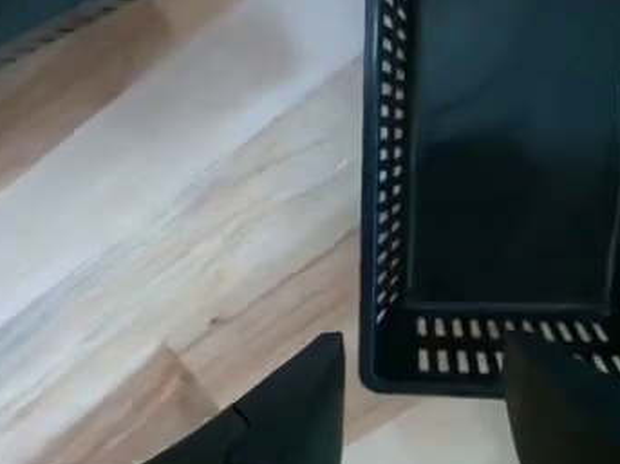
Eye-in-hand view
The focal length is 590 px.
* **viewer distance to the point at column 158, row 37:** 0.236 m
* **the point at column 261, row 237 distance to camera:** 0.243 m
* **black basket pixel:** column 535, row 163
